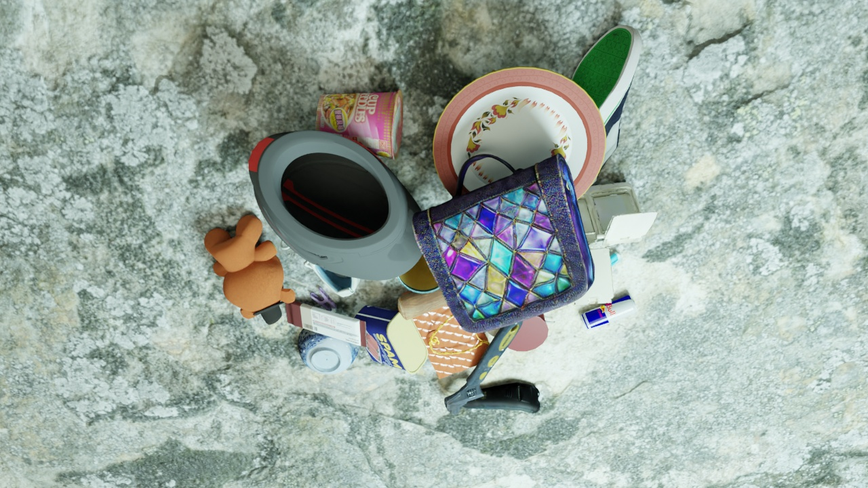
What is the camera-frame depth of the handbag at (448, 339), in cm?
107.9
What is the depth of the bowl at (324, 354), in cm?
110.7
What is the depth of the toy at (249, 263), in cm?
98.9
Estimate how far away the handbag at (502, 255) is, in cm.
82.1
